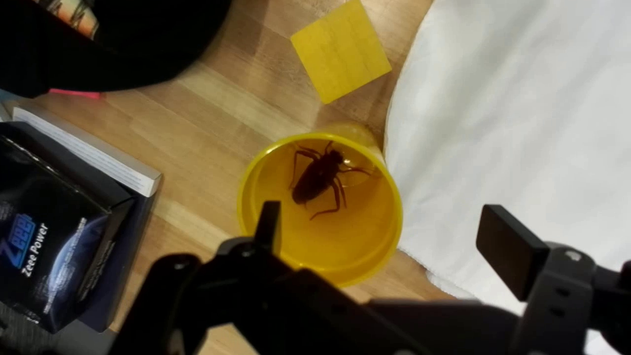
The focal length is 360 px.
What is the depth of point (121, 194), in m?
0.326
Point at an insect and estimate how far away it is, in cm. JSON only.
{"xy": [318, 179], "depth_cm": 27.2}
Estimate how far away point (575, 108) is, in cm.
25.6
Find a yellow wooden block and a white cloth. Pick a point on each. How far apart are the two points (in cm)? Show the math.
Yellow wooden block: at (338, 47), depth ≈ 23.1 cm
White cloth: at (509, 129), depth ≈ 26.7 cm
Gap in the image plane ≈ 13.7 cm
Depth gap = 26.7 − 23.1 = 3.6 cm
Distance = √(gap in the image plane² + depth gap²) = √(13.7² + 3.6²) = 14.2 cm
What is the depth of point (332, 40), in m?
0.230
